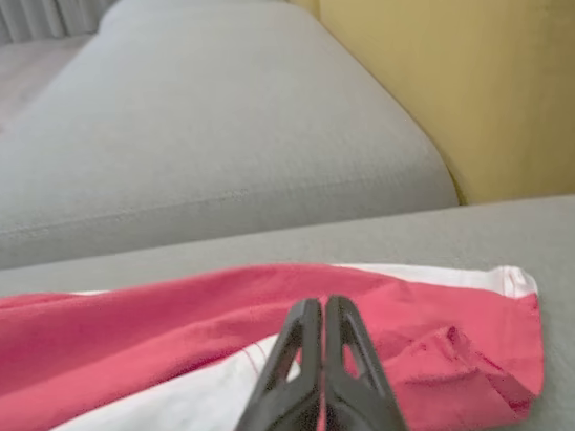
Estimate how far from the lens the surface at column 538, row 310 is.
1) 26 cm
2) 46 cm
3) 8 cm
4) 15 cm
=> 1
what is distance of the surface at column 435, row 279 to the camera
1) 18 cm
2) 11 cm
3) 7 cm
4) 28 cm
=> 4
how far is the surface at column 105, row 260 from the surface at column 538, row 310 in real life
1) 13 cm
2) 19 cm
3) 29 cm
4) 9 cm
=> 3
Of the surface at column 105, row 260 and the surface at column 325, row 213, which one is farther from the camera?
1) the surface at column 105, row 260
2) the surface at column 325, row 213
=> 2
